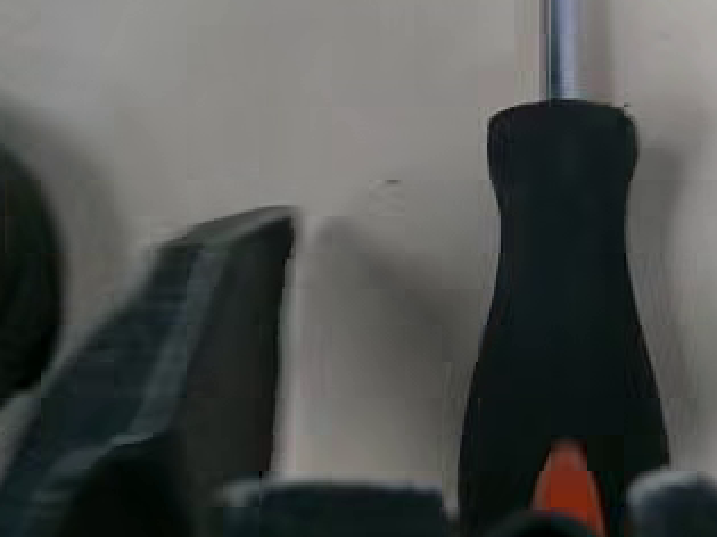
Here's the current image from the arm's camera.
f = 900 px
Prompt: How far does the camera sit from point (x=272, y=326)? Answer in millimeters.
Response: 107

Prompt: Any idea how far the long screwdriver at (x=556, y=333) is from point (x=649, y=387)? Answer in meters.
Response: 0.012

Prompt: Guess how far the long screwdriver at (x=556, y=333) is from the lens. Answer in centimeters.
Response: 10.2

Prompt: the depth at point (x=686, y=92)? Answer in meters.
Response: 0.112

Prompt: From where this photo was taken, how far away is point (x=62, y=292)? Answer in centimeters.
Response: 11.9

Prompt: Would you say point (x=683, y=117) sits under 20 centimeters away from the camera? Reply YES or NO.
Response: YES

